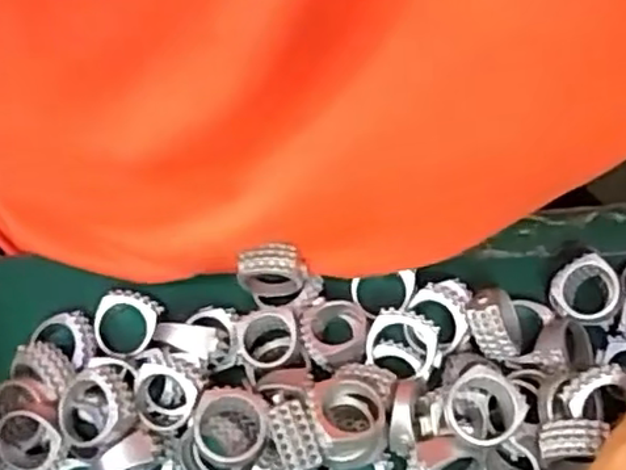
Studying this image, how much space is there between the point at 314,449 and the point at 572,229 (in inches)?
5.29

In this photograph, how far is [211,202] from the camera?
0.232 m

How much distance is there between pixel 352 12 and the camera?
0.583ft

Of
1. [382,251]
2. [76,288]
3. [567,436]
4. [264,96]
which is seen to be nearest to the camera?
[264,96]

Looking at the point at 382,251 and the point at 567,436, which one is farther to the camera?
the point at 382,251

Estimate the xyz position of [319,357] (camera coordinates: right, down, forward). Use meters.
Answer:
(0.002, 0.041, 0.263)

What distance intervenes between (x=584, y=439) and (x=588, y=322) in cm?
4.9

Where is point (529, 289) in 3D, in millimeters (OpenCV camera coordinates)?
(81, 20, 288)

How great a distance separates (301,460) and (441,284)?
82 mm

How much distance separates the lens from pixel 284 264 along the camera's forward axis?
270 mm

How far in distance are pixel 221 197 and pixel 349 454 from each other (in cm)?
8.9

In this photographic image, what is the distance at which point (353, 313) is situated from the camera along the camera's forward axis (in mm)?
278

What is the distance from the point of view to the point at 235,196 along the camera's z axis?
229 millimetres

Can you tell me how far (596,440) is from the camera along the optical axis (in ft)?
0.756

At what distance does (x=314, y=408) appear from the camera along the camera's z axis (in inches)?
9.48

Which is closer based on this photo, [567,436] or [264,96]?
[264,96]

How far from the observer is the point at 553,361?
26.0cm

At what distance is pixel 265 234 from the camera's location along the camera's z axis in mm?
251

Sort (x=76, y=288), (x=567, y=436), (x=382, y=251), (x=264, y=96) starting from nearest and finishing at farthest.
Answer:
(x=264, y=96), (x=567, y=436), (x=382, y=251), (x=76, y=288)

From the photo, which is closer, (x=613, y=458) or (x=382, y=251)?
(x=613, y=458)

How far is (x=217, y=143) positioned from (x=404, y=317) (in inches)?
3.71

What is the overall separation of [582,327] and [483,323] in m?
0.041

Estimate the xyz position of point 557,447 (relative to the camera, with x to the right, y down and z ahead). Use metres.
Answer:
(0.074, 0.064, 0.234)
